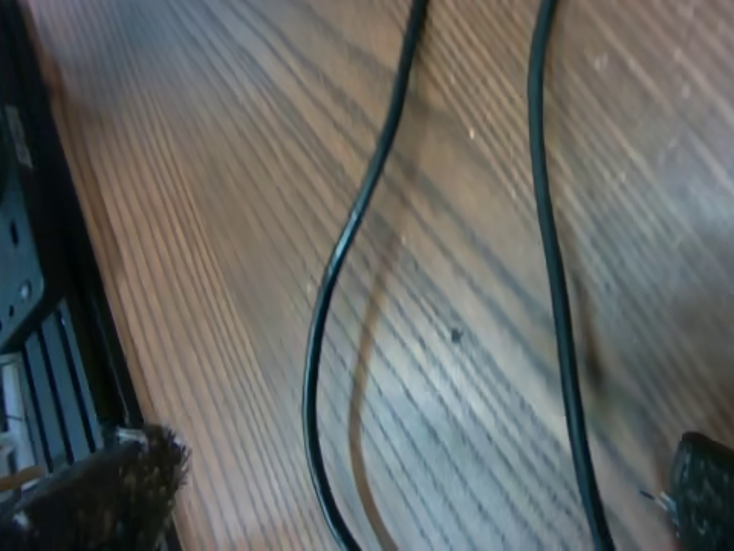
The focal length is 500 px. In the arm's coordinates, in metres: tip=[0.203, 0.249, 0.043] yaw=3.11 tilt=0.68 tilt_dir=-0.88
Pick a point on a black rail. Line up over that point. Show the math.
Black rail: pixel (74, 238)
Spot straight below the gripper: (523, 404)
Gap right in the picture ≈ -0.255 m
Gap up in the picture ≈ 0.064 m
Picture right, in the arm's axes = (cos(yaw), sin(yaw)) = (cos(3.11), sin(3.11)) = (-1.000, 0.032)
Picture up, in the arm's axes = (-sin(yaw), cos(yaw)) = (-0.032, -1.000)
Move = gap right × picture right + gap up × picture up = -0.255 × (-1.000, 0.032) + 0.064 × (-0.032, -1.000) = (0.253, -0.072) m
New position = tip + move = (0.203, 0.249) + (0.253, -0.072) = (0.456, 0.177) m
Length of the move = √(0.253² + (-0.072)²) = 0.263 m
Lined up to begin with (within 0.02 m)? 0.263 ≥ 0.02, so no
